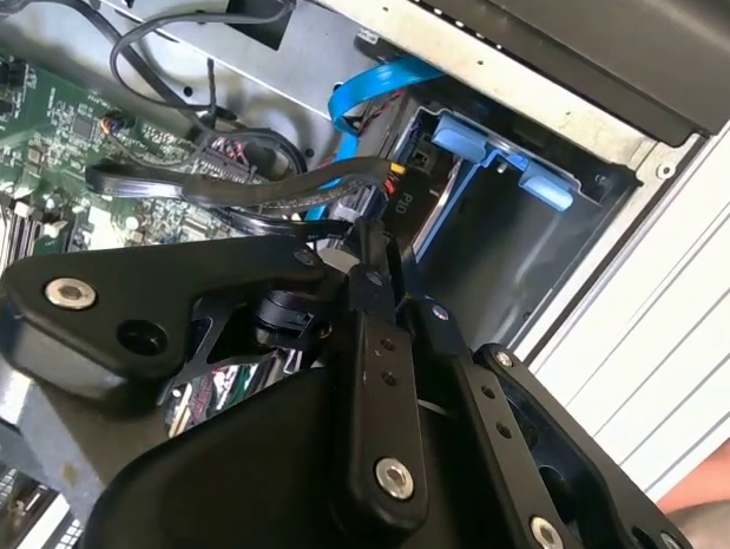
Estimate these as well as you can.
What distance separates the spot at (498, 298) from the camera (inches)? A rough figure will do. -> 8 inches
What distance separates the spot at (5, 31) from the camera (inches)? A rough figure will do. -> 11 inches
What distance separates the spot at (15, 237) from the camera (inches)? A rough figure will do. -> 12 inches
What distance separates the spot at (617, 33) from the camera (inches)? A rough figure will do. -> 5 inches
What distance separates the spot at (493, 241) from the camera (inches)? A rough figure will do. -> 9 inches
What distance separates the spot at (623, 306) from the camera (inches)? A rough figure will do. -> 13 inches
